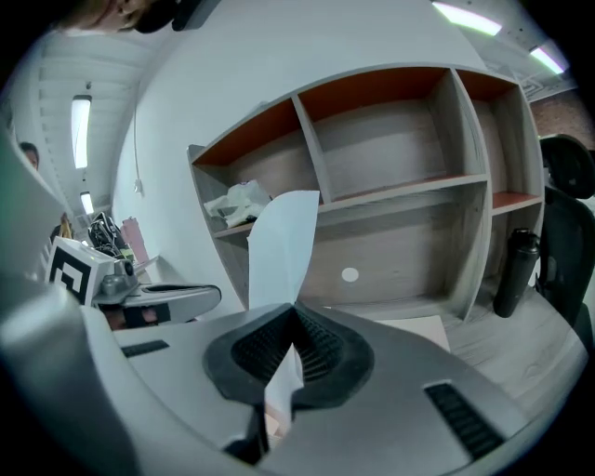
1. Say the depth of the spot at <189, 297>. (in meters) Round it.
It's roughly 0.12 meters from the lens.
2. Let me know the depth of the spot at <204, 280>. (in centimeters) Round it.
The depth is 70 centimeters.
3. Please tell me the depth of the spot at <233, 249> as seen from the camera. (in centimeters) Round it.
The camera is 40 centimeters from the spot at <233, 249>.
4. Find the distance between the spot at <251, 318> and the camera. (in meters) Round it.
The spot at <251, 318> sits about 0.08 meters away.
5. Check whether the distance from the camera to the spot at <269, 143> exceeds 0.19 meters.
Yes
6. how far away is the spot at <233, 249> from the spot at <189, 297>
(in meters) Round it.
Estimated: 0.30 meters.
